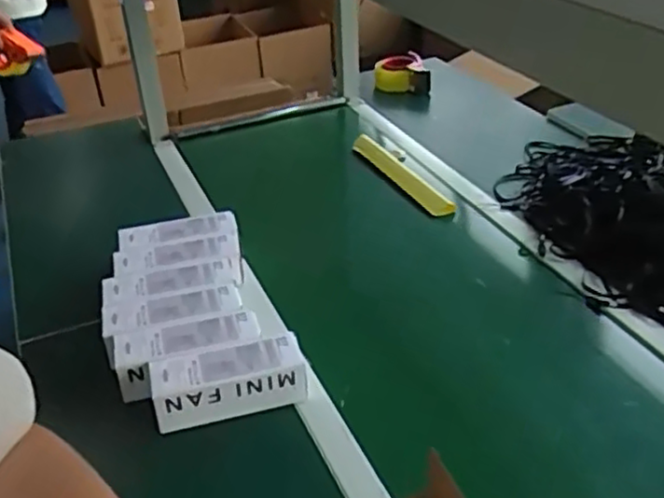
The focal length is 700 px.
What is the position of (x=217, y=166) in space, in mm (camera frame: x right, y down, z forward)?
(-295, -213, 1803)

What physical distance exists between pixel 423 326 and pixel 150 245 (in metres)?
0.587

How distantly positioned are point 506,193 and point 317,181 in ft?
1.632

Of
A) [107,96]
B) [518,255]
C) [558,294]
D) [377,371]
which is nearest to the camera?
[558,294]

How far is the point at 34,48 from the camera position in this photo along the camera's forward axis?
180.8 cm

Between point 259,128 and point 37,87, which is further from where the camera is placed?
point 37,87

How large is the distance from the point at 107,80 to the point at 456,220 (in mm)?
1963

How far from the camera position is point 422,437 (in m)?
1.395

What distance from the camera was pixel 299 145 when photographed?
5.283 ft

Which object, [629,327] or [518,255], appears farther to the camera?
[518,255]

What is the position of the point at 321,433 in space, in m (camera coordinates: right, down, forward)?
(-0.013, 0.218, 0.827)

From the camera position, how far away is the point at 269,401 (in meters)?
0.826

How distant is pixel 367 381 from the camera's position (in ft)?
5.163

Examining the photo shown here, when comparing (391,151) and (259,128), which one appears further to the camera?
(259,128)

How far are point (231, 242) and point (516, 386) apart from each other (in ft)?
1.685

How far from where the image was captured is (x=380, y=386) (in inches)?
60.46

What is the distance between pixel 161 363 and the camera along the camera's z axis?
0.820 metres

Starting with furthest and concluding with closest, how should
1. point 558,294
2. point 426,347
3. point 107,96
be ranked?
point 107,96 > point 426,347 > point 558,294

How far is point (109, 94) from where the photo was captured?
9.066 ft

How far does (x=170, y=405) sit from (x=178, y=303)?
16.6 centimetres

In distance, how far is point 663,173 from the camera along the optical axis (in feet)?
3.318

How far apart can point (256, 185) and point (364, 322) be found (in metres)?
0.449

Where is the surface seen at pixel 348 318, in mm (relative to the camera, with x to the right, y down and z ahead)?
(37, 160, 1603)
